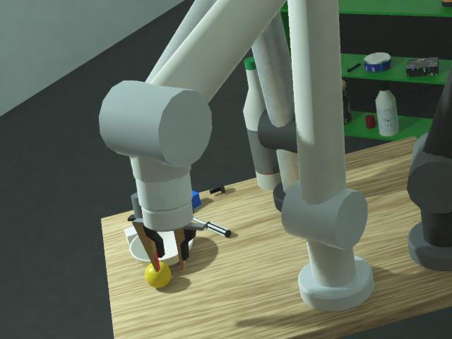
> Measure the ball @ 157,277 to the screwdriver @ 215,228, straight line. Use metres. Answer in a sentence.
In the real scene, the ball @ 157,277 and the screwdriver @ 215,228 are separated by 0.21 m, point to point.
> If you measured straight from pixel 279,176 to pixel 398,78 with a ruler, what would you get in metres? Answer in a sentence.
The actual distance between pixel 279,176 and pixel 398,78 is close to 0.87 m.
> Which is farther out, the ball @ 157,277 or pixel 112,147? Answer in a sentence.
From the camera's viewpoint, the farther of the ball @ 157,277 and pixel 112,147 is the ball @ 157,277.
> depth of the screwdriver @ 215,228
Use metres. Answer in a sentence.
The z-distance from the camera to the screwdriver @ 215,228 is 1.85 m.
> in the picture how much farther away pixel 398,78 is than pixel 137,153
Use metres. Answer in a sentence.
The depth gap between pixel 137,153 and the farther pixel 398,78 is 1.51 m.
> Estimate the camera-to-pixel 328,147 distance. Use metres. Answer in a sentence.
Pixel 328,147 sits 1.45 m from the camera.
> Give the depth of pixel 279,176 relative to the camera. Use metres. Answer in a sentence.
Pixel 279,176 is at a depth of 1.96 m.
